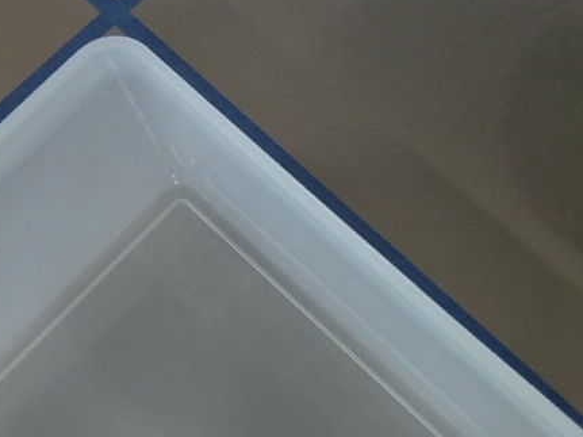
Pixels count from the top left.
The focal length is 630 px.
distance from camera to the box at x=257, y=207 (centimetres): 22.6
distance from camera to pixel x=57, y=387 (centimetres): 26.0
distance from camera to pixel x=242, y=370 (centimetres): 26.0
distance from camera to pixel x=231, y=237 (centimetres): 27.6
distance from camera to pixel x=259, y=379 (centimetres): 25.9
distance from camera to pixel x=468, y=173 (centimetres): 28.4
